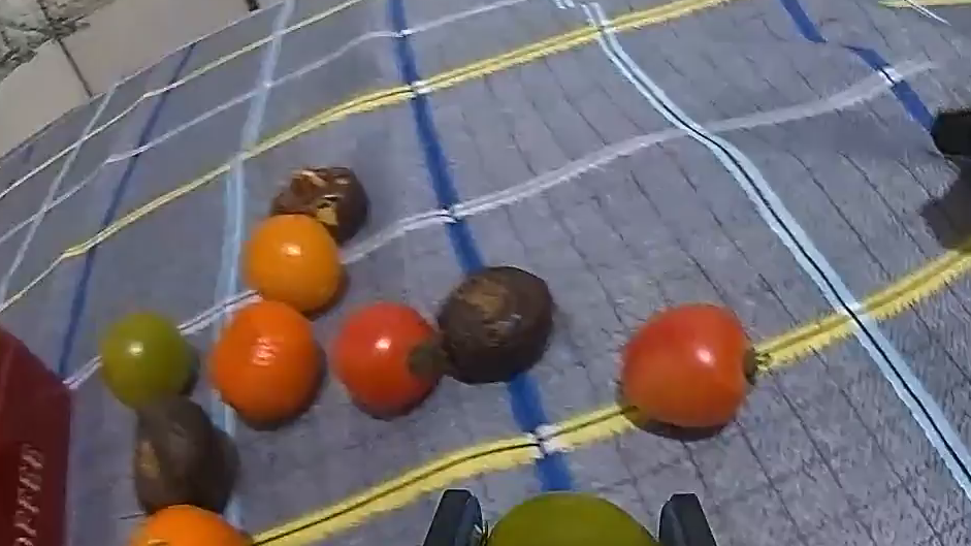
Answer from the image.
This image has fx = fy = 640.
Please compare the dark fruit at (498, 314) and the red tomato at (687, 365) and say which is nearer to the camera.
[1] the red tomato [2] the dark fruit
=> 1
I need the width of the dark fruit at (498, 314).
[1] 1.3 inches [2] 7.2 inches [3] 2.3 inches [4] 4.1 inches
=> 1
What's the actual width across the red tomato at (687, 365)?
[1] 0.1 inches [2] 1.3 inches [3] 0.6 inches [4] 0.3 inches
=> 2
